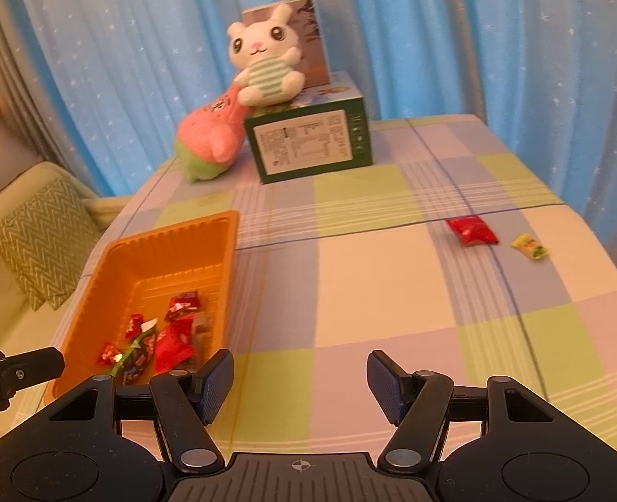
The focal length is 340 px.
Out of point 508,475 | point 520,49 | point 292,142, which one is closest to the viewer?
point 508,475

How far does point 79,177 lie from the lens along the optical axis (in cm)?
131.0

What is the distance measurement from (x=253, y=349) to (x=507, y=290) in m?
0.286

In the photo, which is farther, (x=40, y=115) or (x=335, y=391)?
(x=40, y=115)

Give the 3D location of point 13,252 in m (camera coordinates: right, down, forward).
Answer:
(-1.048, -0.016, 0.919)

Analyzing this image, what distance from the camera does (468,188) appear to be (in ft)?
1.621

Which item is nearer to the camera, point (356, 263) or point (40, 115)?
point (356, 263)

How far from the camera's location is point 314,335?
35.7 centimetres

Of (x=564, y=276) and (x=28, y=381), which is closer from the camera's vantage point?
(x=28, y=381)

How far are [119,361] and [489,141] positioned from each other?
2.355 ft

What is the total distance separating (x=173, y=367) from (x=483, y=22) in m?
0.886

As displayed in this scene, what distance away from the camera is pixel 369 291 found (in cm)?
38.8

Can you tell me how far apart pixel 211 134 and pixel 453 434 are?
2.004 ft

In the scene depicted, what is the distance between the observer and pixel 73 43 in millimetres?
898

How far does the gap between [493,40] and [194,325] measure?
84.8 centimetres

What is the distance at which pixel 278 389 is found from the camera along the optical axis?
31.5cm

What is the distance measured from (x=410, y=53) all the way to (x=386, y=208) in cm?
53.4

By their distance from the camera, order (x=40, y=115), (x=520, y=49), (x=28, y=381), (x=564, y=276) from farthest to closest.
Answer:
(x=40, y=115), (x=520, y=49), (x=564, y=276), (x=28, y=381)

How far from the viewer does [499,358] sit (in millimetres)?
287

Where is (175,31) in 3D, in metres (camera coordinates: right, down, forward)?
(-0.363, -0.621, 0.786)

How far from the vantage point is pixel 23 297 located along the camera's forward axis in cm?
104.2

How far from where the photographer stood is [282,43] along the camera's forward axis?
1.677 feet

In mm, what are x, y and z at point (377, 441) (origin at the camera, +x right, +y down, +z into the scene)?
(59, 158, 257)
